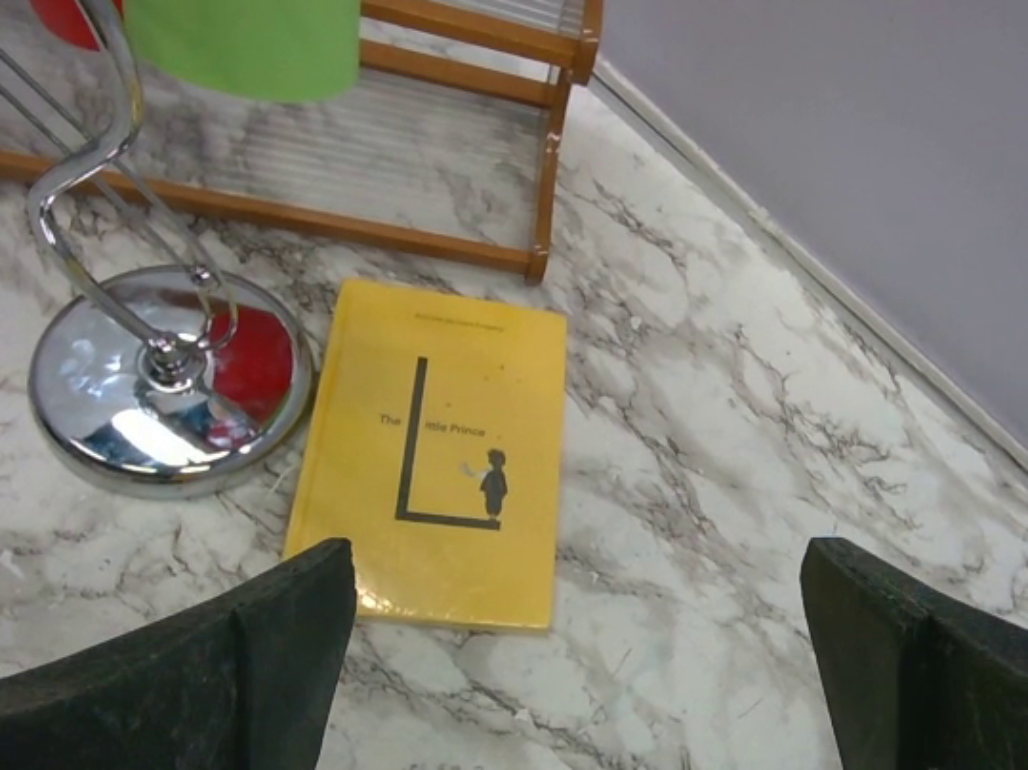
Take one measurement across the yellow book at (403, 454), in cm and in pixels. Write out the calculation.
True size ~ 14.7 cm
Opposite edges: (310, 438), (558, 481)
Apparent size = sqrt((558 - 310)**2 + (481 - 438)**2) = 252 px
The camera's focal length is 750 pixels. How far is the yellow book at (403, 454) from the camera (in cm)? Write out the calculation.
Depth = focal length * true size / apparent size = 750 * 14.7 / 252 = 43.8 cm
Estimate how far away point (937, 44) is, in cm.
47.7
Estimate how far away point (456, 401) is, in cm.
46.5
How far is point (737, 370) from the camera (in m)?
0.552
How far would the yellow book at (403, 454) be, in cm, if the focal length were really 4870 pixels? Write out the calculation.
Depth = focal length * true size / apparent size = 4870 * 14.7 / 252 = 284.1 cm
